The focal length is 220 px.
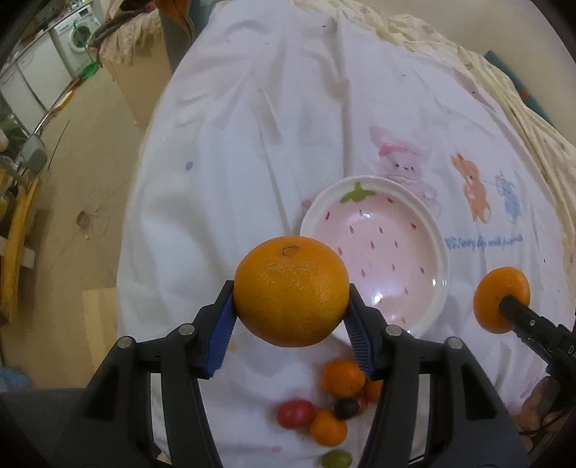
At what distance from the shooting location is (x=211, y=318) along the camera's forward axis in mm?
82

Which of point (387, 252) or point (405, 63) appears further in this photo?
point (405, 63)

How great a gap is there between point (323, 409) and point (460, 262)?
0.259m

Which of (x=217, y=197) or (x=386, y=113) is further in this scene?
(x=386, y=113)

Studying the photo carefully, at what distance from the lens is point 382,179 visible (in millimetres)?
251

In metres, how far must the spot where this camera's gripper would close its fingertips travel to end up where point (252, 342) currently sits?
0.090

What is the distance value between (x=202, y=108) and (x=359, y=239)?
25.5cm

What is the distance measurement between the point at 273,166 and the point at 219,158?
0.062 meters

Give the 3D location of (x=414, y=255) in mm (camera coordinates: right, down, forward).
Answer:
(159, 31, 250)

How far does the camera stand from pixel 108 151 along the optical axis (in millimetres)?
758

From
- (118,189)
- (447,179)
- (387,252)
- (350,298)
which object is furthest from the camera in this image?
(118,189)

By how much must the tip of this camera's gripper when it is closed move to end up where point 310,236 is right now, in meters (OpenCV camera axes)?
(0.022, -0.030, 0.090)

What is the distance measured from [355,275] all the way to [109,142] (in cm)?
122.6

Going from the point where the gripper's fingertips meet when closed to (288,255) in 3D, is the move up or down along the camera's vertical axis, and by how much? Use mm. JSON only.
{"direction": "up", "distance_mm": 24}

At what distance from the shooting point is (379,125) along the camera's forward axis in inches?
12.06

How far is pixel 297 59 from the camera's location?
0.322 m

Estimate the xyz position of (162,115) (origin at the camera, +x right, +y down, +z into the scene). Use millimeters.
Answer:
(-176, -162, 241)

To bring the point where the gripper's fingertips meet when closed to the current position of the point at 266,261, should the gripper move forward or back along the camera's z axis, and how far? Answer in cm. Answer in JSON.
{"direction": "back", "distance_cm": 2.9}

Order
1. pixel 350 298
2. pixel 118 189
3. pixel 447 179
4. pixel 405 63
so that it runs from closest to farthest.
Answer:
pixel 350 298 < pixel 447 179 < pixel 405 63 < pixel 118 189

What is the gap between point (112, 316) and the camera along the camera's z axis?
430 millimetres

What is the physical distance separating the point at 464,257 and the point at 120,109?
153.2 centimetres

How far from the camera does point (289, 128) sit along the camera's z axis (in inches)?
10.43

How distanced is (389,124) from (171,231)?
35.2 cm

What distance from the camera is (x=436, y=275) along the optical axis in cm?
23.2

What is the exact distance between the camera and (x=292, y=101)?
28.2 centimetres

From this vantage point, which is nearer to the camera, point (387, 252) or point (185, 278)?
point (185, 278)

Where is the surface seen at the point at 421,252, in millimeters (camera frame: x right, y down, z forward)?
(170, 27, 250)
